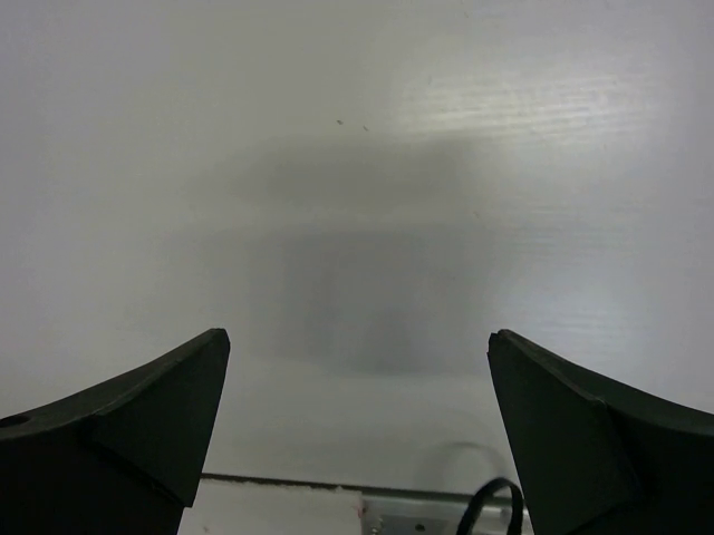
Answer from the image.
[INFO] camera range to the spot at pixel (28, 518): 6.2 cm
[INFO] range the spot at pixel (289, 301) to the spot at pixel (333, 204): 6.7 cm
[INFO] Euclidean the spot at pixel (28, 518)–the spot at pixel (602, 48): 26.1 cm
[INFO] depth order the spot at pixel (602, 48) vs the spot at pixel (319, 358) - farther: The spot at pixel (319, 358)
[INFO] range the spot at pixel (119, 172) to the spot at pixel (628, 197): 29.2 cm
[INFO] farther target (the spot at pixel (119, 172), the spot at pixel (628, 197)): The spot at pixel (119, 172)
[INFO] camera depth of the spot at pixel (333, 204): 25.2 cm
